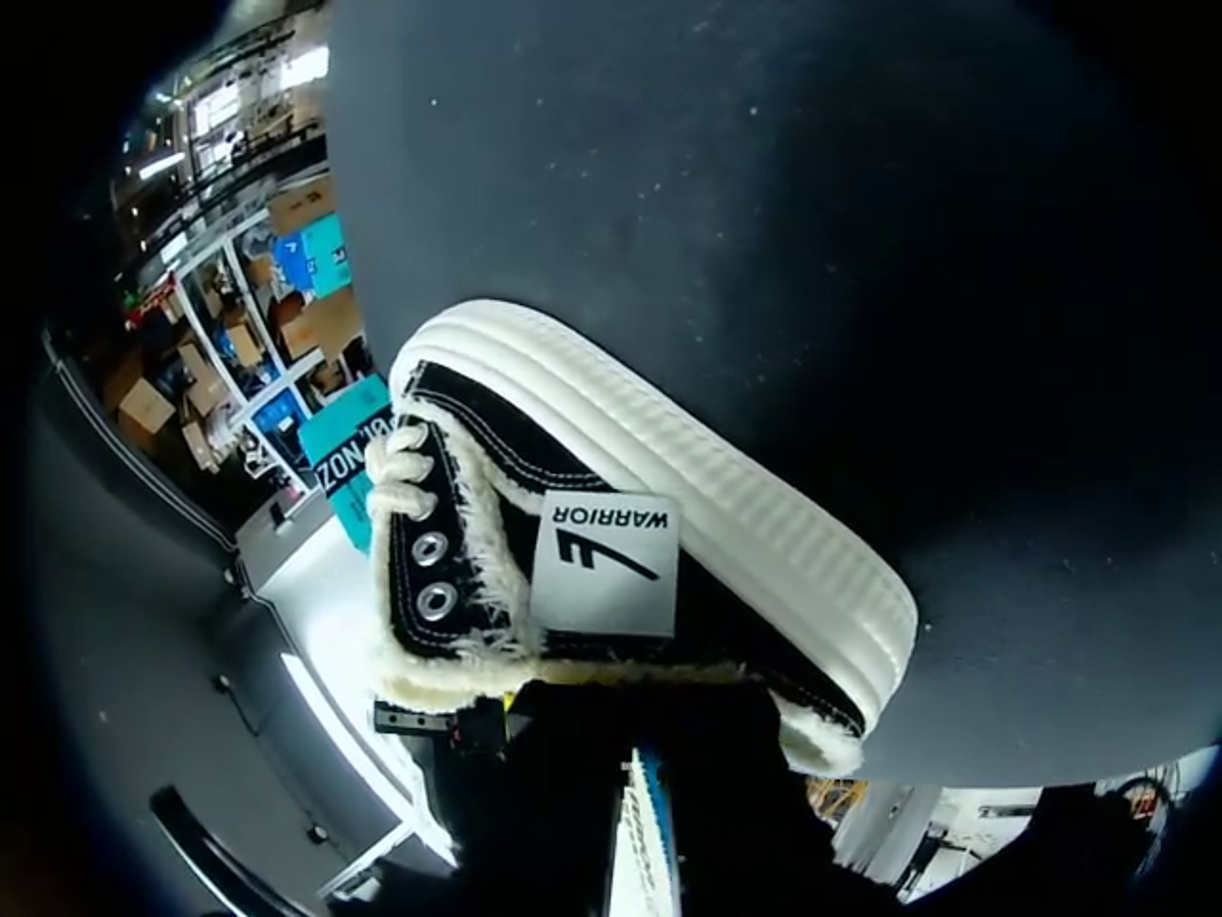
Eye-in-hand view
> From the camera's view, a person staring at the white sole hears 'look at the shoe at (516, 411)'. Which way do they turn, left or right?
left
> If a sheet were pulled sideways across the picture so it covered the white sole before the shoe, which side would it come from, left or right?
right
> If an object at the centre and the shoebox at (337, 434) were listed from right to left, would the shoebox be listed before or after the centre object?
after
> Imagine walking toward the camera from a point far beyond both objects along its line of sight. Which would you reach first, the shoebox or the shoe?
the shoebox
